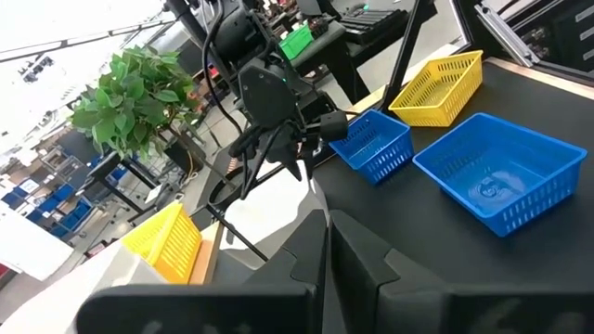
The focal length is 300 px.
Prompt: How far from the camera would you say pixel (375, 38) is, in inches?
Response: 36.1 in

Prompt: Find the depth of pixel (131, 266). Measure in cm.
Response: 26.8 cm

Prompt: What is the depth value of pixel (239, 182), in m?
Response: 0.649 m

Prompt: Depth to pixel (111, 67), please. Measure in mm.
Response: 502 mm

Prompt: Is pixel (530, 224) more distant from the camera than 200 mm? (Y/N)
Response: Y

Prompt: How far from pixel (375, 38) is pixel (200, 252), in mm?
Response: 814 mm

